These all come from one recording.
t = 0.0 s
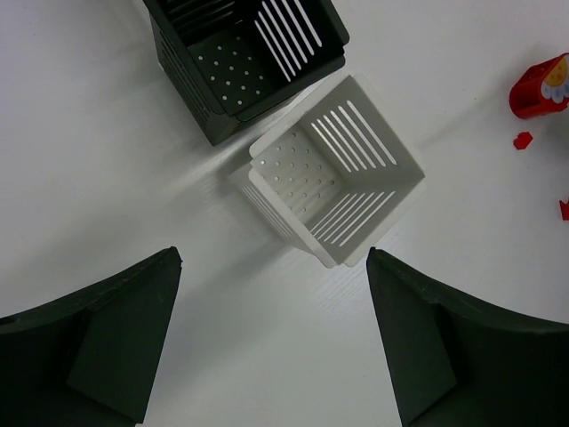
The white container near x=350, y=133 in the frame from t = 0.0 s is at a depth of 23.7 centimetres.
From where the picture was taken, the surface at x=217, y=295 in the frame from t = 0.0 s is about 27.6 centimetres away.
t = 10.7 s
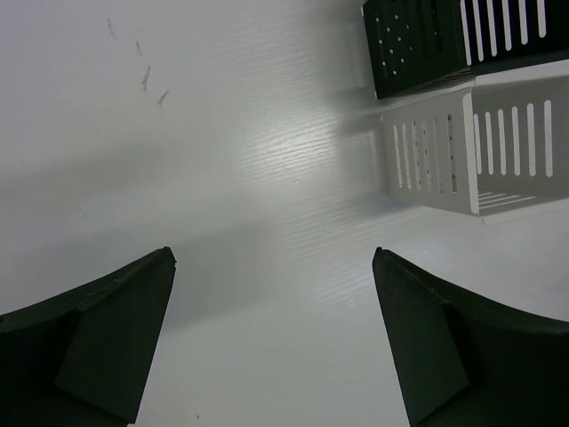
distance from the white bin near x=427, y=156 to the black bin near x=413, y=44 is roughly 7.3 centimetres
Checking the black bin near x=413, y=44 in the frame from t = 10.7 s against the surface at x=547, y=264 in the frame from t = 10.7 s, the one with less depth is the black bin near x=413, y=44 in the frame from t = 10.7 s.
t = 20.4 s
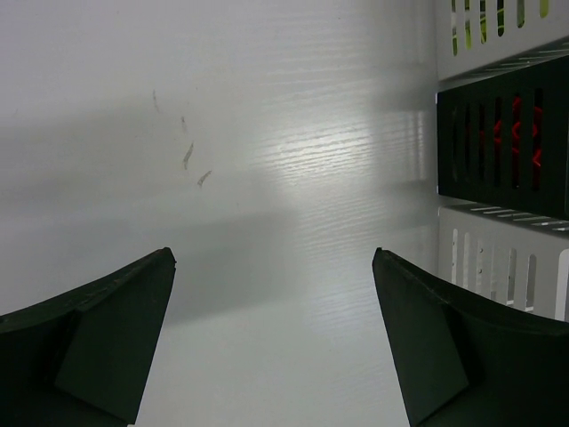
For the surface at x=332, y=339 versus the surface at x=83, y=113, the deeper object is the surface at x=332, y=339.
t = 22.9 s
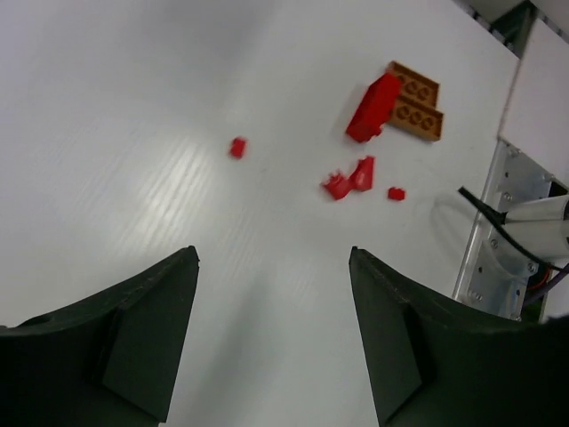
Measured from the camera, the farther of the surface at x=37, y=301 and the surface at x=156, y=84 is the surface at x=156, y=84.
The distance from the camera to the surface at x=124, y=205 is 26.3 centimetres.
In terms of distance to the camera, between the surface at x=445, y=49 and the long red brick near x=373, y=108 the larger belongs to the surface at x=445, y=49.
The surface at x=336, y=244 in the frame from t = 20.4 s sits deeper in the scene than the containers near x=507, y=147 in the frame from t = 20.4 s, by 6.7 centimetres.
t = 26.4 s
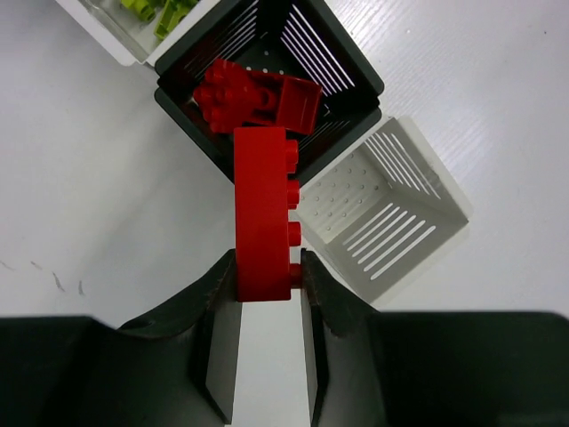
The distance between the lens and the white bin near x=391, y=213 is 26.1 centimetres.
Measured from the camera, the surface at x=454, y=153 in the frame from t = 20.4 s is 23.4 centimetres away.
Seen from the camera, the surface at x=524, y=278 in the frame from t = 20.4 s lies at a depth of 18.7 centimetres.
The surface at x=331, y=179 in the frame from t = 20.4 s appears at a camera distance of 24.5 centimetres.
